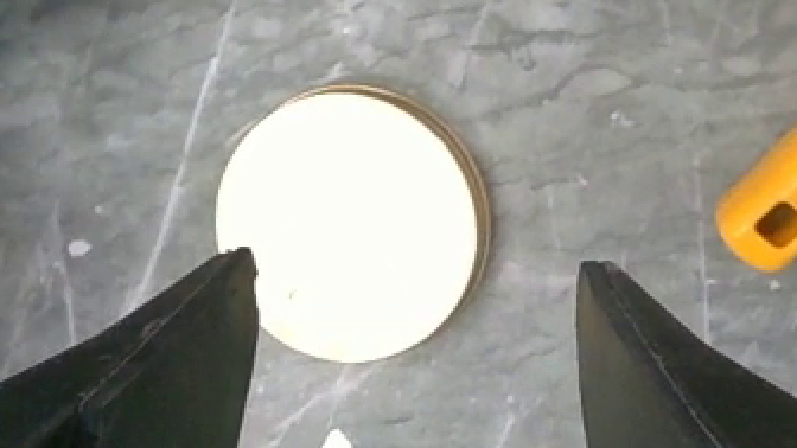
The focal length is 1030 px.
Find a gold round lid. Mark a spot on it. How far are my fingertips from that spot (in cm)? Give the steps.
Where the fingertips would meet: at (410, 276), depth ~ 14.9 cm
Gold round lid: at (352, 200), depth ~ 30.8 cm
Ahead = object depth - fingertip depth = 30.8 - 14.9 = 15.9 cm
Right of the fingertips ~ -2.4 cm
Down from the fingertips ~ -0.3 cm
Straight-line distance = sqrt(ahead**2 + right**2 + down**2) = sqrt(15.9**2 + (-2.4)**2 + (-0.3)**2) = 16.1 cm
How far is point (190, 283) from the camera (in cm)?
12.9
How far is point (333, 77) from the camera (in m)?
0.316
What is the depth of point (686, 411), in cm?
8.8
